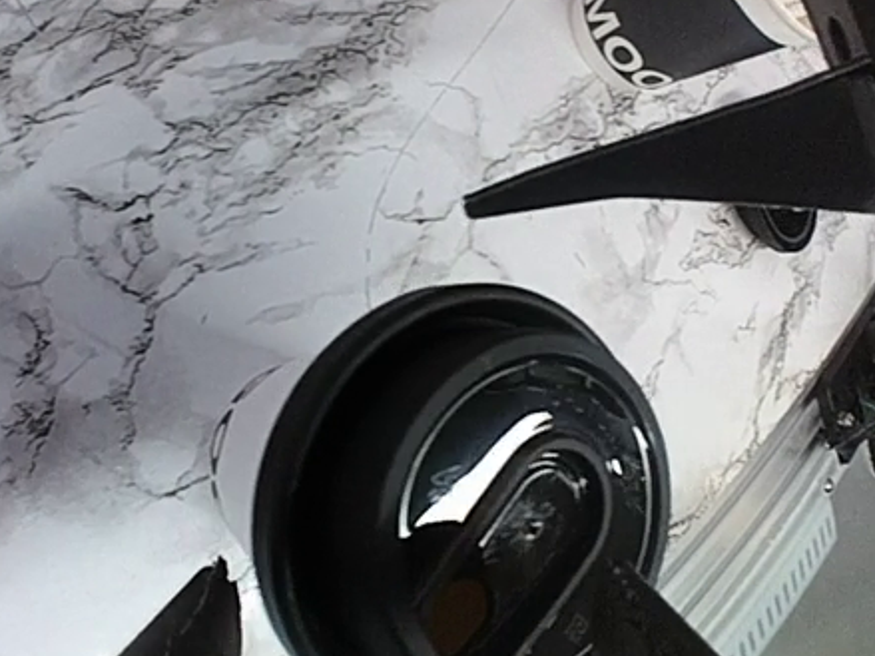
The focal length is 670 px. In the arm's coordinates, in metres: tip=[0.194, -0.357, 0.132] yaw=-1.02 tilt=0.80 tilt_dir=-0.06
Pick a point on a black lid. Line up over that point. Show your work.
Black lid: at (457, 507)
Spot straight below the gripper: (415, 600)
Gap right in the image ≈ 0.008 m
Gap up in the image ≈ 0.014 m
Image right, in the arm's axes = (cos(yaw), sin(yaw)) = (cos(-1.02), sin(-1.02)) = (0.523, -0.852)
Image up, in the arm's axes = (-sin(yaw), cos(yaw)) = (0.852, 0.523)
Move = gap right × image right + gap up × image up = 0.008 × (0.523, -0.852) + 0.014 × (0.852, 0.523) = (0.016, 0.001) m
New position = tip + move = (0.194, -0.357) + (0.016, 0.001) = (0.210, -0.356) m
Length of the move = √(0.016² + 0.001²) = 0.016 m
Already lined up (within 0.02 m)? 0.016 < 0.02, so yes
